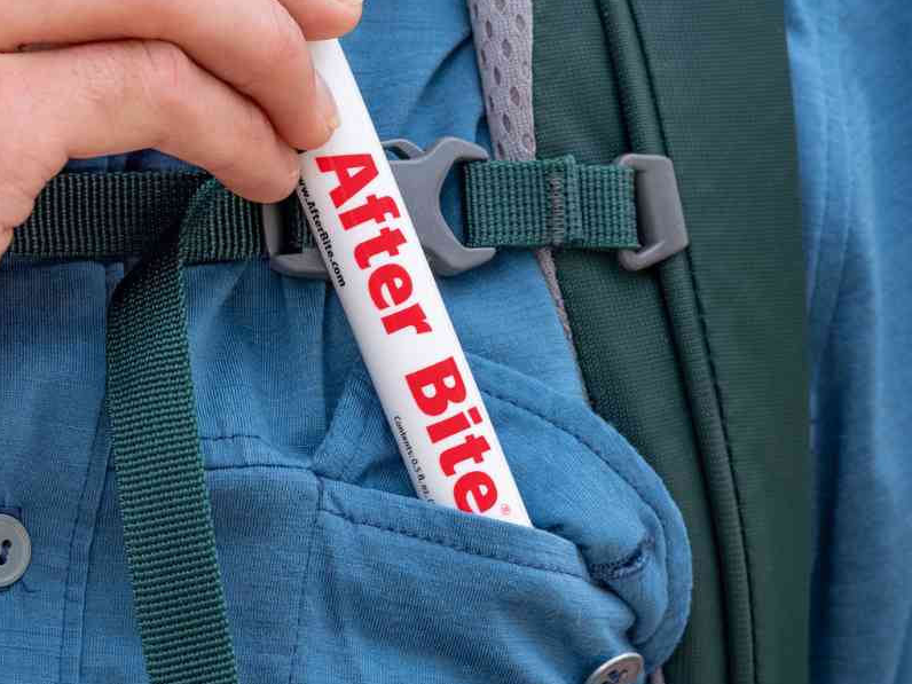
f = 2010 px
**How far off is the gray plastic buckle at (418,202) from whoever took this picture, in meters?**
0.41

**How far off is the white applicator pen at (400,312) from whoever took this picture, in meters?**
0.40

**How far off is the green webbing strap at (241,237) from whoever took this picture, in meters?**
0.41

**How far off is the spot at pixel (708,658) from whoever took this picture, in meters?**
0.43

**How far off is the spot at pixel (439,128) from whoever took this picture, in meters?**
0.43

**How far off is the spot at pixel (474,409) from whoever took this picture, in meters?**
0.41

